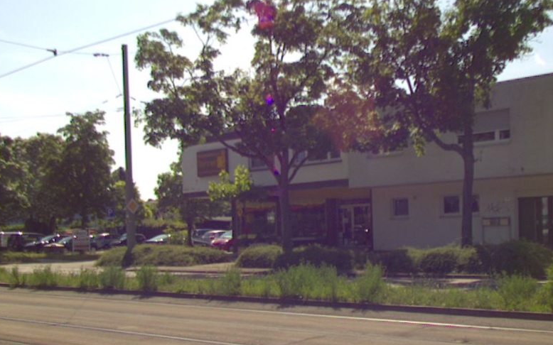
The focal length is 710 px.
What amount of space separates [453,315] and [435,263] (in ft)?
37.3

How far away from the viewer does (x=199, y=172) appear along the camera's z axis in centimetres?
4074

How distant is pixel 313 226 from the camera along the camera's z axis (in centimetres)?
4475

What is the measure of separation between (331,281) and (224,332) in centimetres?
361

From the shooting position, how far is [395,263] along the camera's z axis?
2341 centimetres

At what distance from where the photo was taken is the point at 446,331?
989 cm

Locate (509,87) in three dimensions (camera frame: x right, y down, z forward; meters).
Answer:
(9.38, -3.30, 29.01)

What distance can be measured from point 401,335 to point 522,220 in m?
23.0

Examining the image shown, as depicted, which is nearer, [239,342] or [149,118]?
[239,342]

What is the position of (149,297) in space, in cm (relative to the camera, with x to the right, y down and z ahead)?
(-296, 284, 1630)

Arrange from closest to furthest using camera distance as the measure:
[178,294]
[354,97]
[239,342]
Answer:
[239,342] → [178,294] → [354,97]

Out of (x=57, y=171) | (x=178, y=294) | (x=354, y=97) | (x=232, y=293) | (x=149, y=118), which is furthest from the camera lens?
(x=57, y=171)

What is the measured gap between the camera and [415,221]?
33.8 meters

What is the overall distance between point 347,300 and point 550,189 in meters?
19.8

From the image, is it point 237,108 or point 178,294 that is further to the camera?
point 237,108

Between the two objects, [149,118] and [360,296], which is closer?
[360,296]

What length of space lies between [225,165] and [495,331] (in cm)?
3031

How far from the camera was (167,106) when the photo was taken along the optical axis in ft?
89.9

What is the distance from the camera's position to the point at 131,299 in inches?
634

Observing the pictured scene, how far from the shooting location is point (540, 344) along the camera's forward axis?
8.56 m

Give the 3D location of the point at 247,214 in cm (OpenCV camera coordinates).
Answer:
(-169, 241, 4113)

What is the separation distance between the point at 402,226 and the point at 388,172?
10.4 feet

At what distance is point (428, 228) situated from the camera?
33280 millimetres
